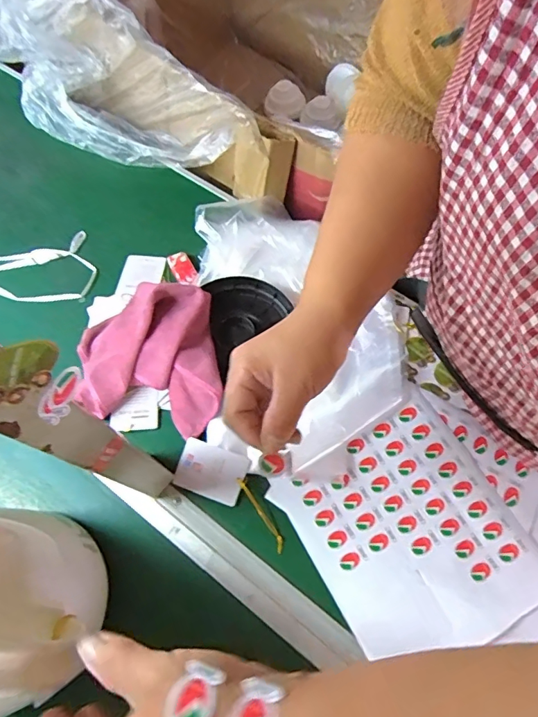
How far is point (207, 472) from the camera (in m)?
0.47
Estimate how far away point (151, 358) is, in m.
0.47
